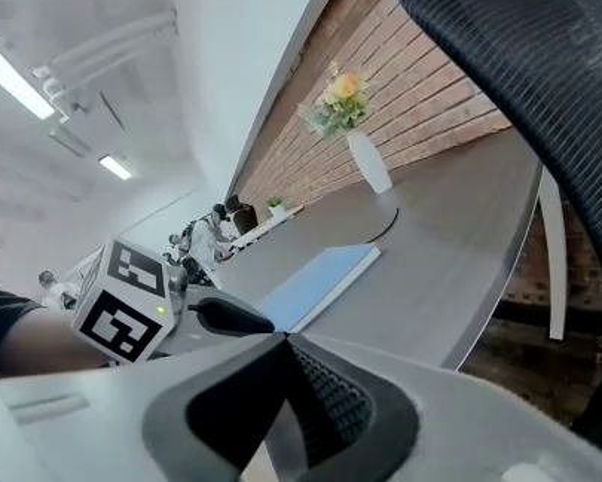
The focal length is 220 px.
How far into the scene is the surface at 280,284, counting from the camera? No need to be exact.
17 in
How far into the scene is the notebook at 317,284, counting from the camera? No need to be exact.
13 in
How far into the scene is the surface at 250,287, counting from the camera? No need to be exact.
20 in
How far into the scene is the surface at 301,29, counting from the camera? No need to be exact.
26 in
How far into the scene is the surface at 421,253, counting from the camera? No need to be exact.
10 in
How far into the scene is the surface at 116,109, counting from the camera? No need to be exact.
84 in
